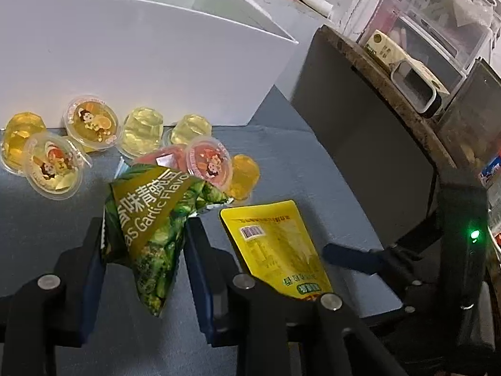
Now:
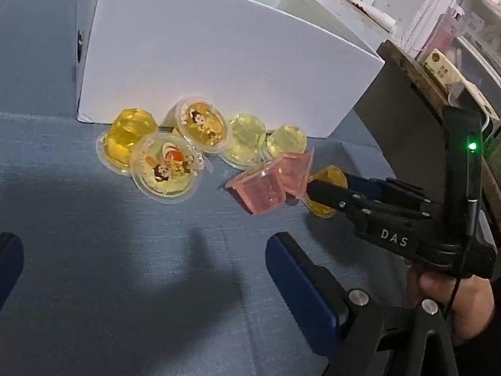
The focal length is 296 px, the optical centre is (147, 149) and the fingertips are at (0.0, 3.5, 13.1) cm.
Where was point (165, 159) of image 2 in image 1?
[48, 157]
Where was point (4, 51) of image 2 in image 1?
out of view
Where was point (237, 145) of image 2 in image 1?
[137, 138]
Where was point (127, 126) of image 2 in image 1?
[16, 130]
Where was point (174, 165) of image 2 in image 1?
[57, 162]
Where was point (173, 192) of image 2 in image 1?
[62, 188]
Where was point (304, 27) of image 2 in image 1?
[204, 20]
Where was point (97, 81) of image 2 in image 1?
out of view
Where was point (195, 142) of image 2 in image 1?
[82, 139]
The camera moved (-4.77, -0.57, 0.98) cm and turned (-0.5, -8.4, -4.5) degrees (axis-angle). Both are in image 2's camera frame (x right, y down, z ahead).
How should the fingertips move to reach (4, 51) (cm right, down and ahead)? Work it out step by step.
Same point in image 1: out of view, so can't triangulate
Depth by eye ≈ 25.5 cm
Right of the camera ≈ -14.1 cm
Down from the camera ≈ -9.7 cm
Offset = (right, down, depth) − fingertips = (-14.1, -9.7, 25.5) − (0.0, 3.5, 13.1) = (-14.1, -13.2, 12.4) cm
If I closed now, would that point be between the fingertips? no
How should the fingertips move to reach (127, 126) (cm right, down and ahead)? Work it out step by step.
Same point in image 1: (16, 130)
Lens distortion: too large to triangulate
Depth by eye ≈ 18.9 cm
Right of the camera = (x − centre x) × depth ÷ focal length = (127 − 147) × 18.9 ÷ 296 = -1.3 cm
Down from the camera = (y − centre y) × depth ÷ focal length = (126 − 149) × 18.9 ÷ 296 = -1.5 cm
Offset = (right, down, depth) − fingertips = (-1.3, -1.5, 18.9) − (0.0, 3.5, 13.1) = (-1.3, -5.0, 5.8) cm
If I closed now, would that point be between the fingertips? no
